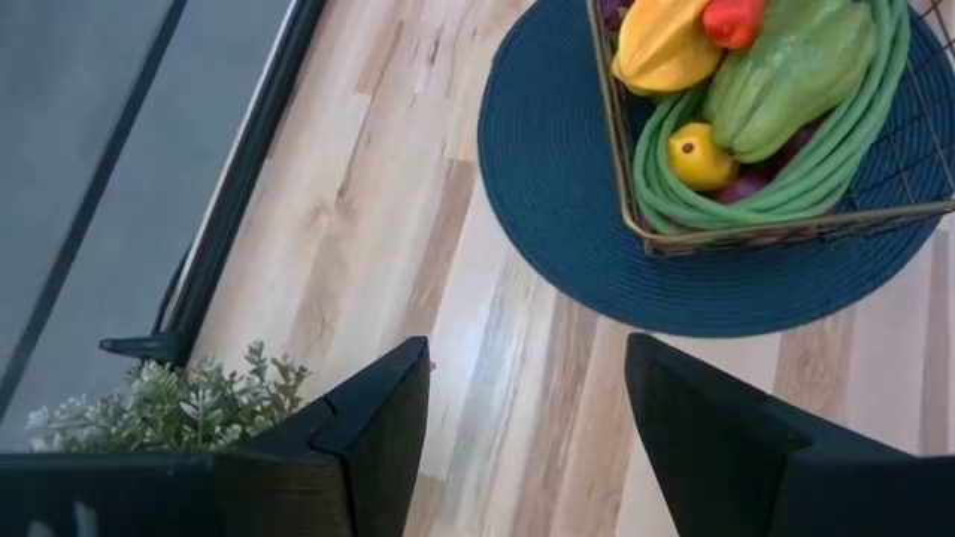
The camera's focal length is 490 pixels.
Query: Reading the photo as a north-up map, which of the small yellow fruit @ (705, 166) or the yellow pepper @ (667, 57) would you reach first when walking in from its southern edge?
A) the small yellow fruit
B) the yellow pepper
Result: A) the small yellow fruit
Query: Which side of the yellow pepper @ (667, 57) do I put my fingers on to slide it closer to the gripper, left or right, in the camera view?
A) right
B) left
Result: A) right
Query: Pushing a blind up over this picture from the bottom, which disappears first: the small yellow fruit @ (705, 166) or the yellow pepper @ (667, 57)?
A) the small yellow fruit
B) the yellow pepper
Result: A) the small yellow fruit
